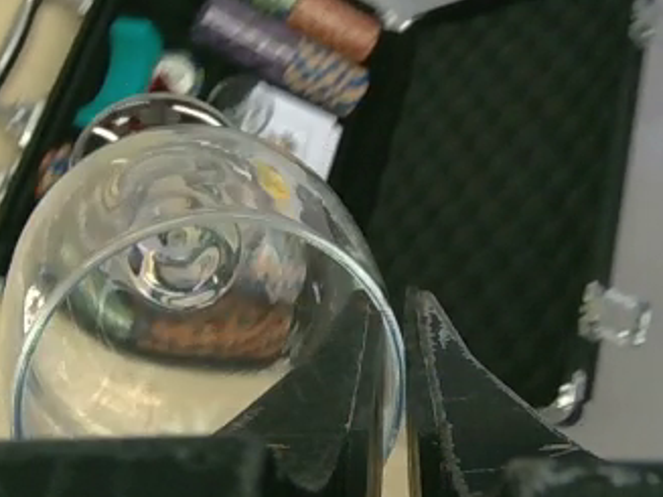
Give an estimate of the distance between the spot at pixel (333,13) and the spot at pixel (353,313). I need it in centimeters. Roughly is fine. Around 49 centimeters
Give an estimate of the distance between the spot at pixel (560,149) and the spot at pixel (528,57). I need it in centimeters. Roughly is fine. Around 9 centimeters
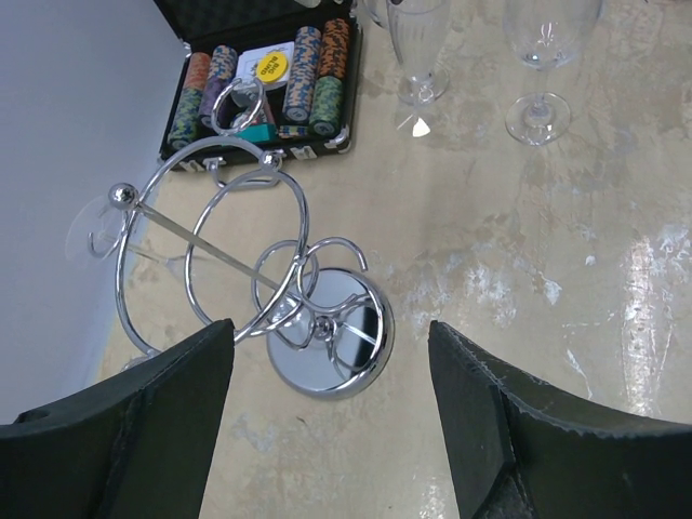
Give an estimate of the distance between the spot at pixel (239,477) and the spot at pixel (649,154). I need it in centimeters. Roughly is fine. Around 55 centimeters
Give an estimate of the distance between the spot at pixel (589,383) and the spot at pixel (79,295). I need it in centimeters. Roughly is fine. Around 64 centimeters
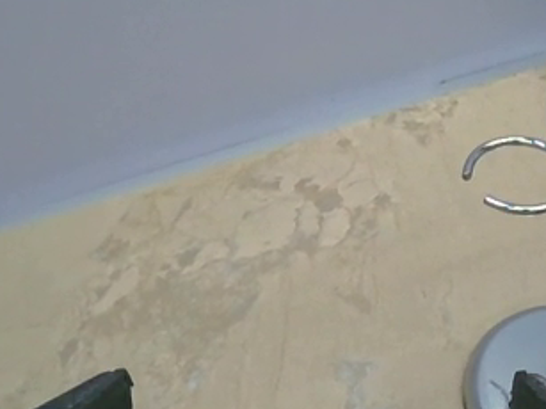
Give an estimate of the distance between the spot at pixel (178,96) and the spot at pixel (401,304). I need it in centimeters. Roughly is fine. Around 27 centimeters
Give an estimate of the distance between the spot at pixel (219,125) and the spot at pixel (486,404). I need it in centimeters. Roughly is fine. Around 36 centimeters
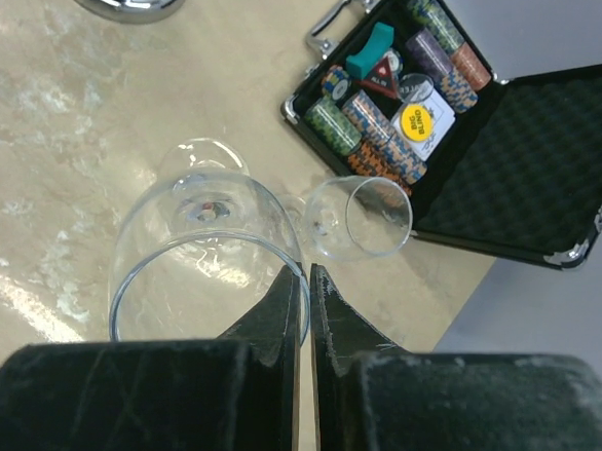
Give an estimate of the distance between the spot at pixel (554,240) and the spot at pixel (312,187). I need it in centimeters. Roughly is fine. Around 27 centimeters
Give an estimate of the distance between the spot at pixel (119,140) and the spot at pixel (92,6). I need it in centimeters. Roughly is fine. Around 14 centimeters
